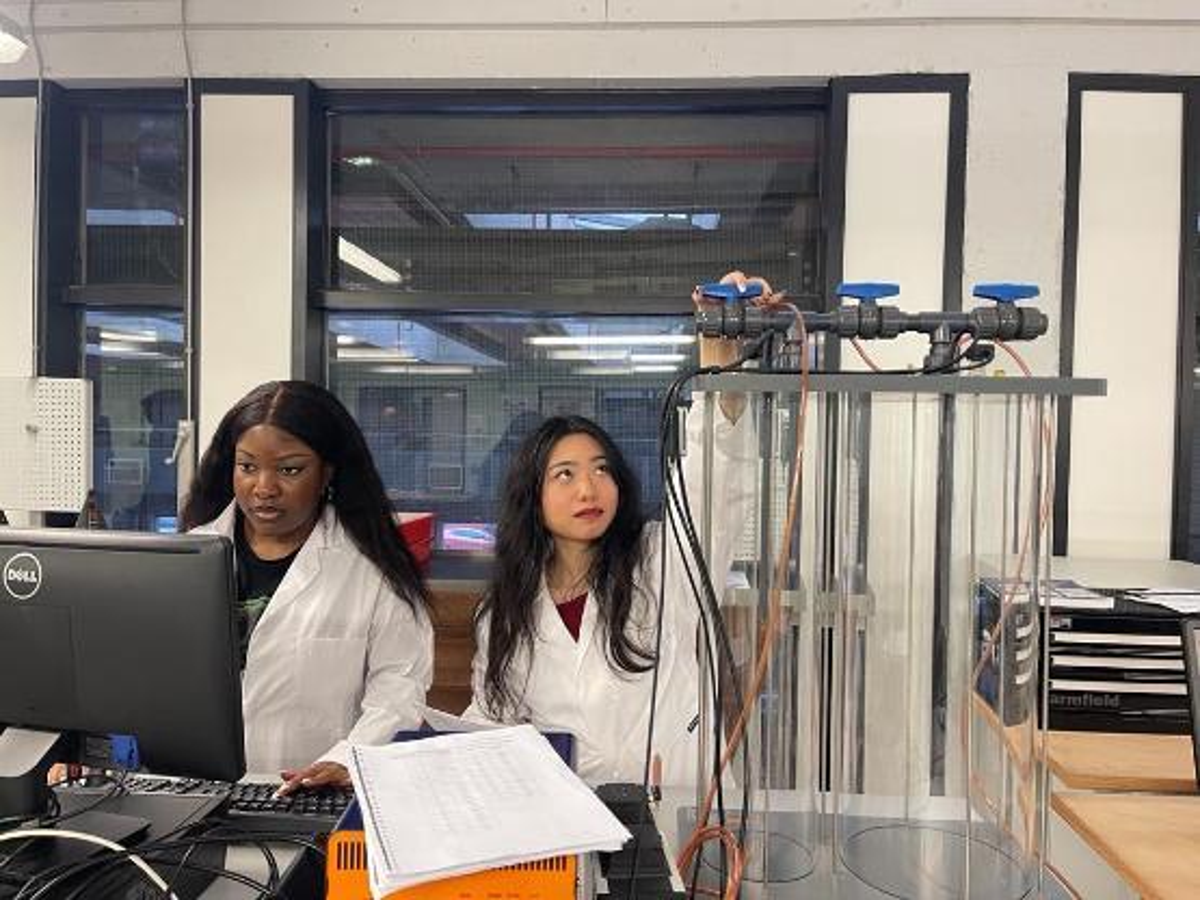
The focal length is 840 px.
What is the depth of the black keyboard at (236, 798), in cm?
106.8
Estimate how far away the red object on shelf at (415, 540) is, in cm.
251.0
